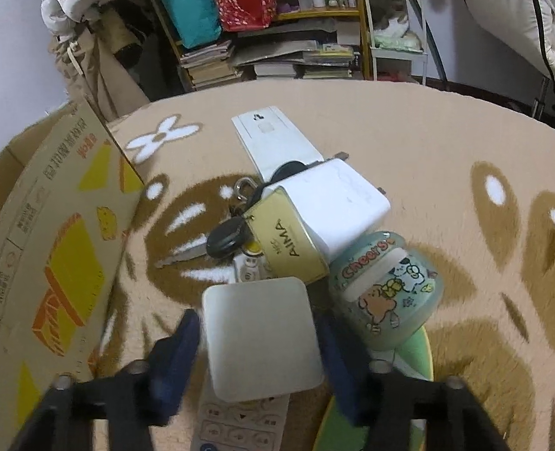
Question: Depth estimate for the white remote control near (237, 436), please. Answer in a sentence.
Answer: From the viewpoint of this photo, the white remote control near (237, 436) is 9.1 cm away.

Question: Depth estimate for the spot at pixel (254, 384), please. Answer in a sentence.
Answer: From the viewpoint of this photo, the spot at pixel (254, 384) is 8.7 cm away.

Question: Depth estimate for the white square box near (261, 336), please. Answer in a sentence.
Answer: From the viewpoint of this photo, the white square box near (261, 336) is 9.8 cm away.

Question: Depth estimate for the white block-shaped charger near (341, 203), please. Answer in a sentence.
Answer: From the viewpoint of this photo, the white block-shaped charger near (341, 203) is 14.3 cm away.

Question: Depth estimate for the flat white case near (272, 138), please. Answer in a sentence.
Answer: From the viewpoint of this photo, the flat white case near (272, 138) is 21.3 cm away.

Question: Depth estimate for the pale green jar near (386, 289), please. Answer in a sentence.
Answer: From the viewpoint of this photo, the pale green jar near (386, 289) is 11.6 cm away.

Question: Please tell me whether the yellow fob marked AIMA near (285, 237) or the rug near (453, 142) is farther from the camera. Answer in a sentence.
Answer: Comparing how far the yellow fob marked AIMA near (285, 237) and the rug near (453, 142) are from the camera, the farther is the rug.

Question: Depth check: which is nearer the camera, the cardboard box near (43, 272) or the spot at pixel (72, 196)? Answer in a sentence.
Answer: Out of the cardboard box near (43, 272) and the spot at pixel (72, 196), closest to the camera is the cardboard box near (43, 272).

